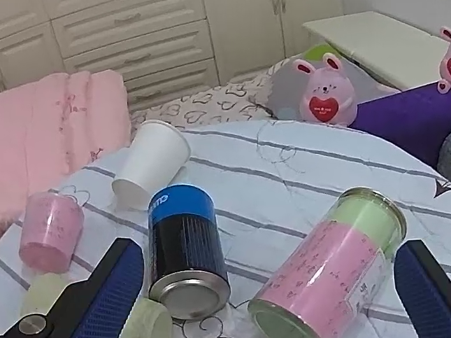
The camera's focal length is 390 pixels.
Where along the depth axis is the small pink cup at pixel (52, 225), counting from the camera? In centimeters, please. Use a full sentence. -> The small pink cup at pixel (52, 225) lies at roughly 34.5 centimeters from the camera.
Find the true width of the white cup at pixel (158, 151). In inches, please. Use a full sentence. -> The white cup at pixel (158, 151) has a width of 2.3 inches.
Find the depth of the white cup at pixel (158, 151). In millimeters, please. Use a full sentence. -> The distance from the camera to the white cup at pixel (158, 151) is 427 millimeters.
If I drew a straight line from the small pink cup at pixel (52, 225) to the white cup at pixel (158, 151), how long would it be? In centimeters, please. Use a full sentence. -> The distance of the small pink cup at pixel (52, 225) from the white cup at pixel (158, 151) is about 14.4 centimeters.
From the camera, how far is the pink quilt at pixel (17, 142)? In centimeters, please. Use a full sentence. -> From where the picture was taken, the pink quilt at pixel (17, 142) is about 98.3 centimeters away.
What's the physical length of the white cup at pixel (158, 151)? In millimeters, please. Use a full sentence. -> Measured end to end, the white cup at pixel (158, 151) is approximately 104 millimeters.
